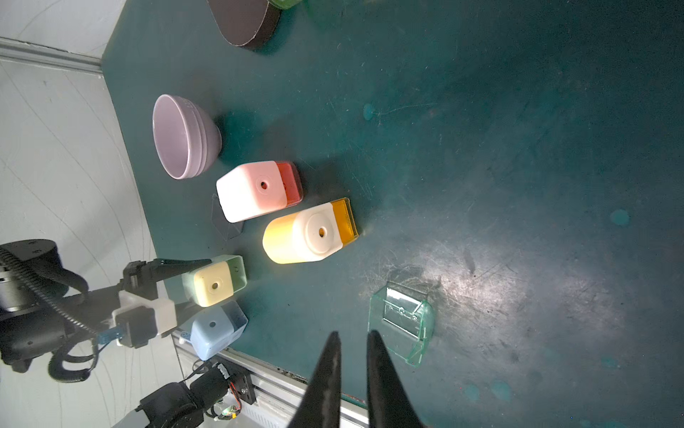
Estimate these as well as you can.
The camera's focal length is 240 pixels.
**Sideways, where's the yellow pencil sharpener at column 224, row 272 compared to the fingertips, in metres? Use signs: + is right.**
-0.203

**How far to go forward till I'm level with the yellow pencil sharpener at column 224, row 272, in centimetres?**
24.3

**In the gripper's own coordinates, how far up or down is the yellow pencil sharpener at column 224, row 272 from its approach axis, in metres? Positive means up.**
-0.172

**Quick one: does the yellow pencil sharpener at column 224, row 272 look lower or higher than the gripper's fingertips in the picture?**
higher

